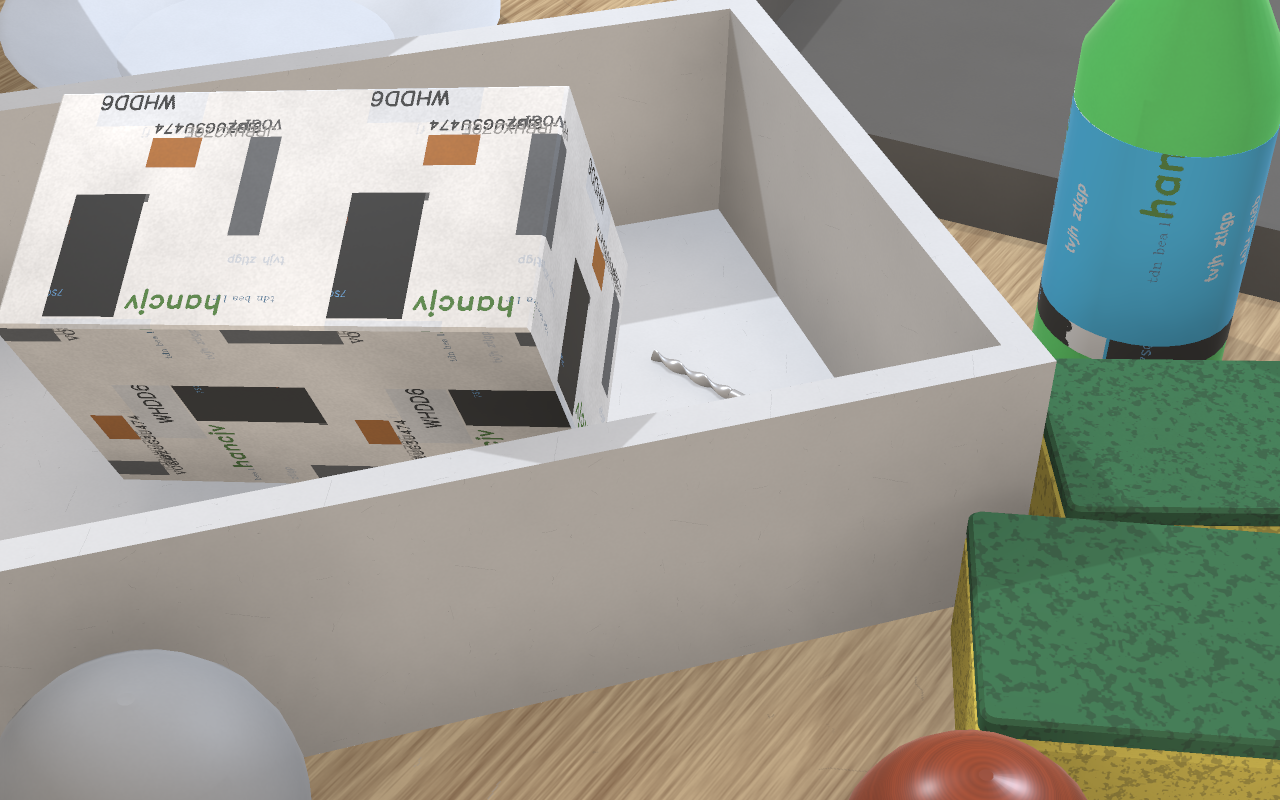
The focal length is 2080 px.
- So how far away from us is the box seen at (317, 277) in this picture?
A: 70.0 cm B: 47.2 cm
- B: 47.2 cm
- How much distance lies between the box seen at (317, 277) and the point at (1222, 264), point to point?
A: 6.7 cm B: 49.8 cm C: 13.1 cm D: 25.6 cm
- D: 25.6 cm
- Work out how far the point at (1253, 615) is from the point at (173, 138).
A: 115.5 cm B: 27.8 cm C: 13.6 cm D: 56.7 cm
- B: 27.8 cm
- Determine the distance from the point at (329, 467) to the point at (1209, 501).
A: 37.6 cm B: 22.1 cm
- B: 22.1 cm
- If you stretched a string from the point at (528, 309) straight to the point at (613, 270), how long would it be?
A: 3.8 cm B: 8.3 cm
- B: 8.3 cm
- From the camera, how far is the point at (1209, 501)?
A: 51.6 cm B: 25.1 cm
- A: 51.6 cm
